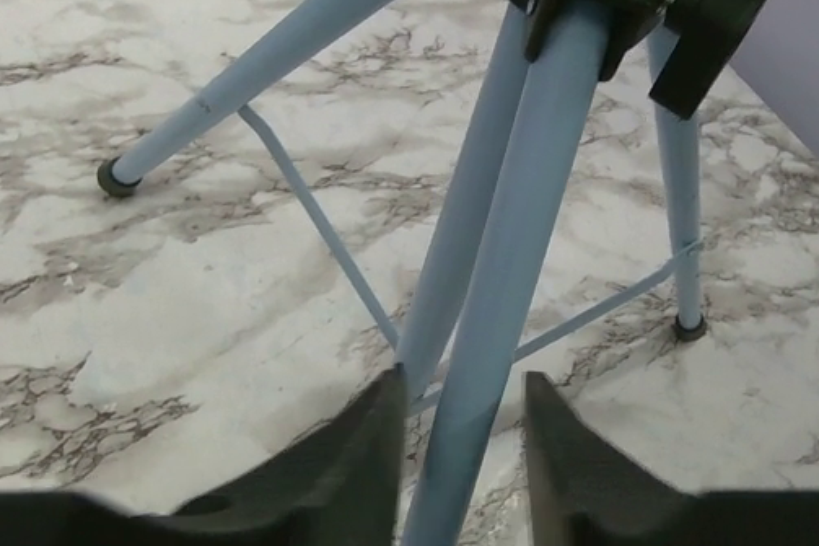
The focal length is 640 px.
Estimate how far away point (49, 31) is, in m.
0.408
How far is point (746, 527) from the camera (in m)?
0.034
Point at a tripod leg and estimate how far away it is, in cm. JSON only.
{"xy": [562, 77], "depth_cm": 11.4}
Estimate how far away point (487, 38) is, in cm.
54.0
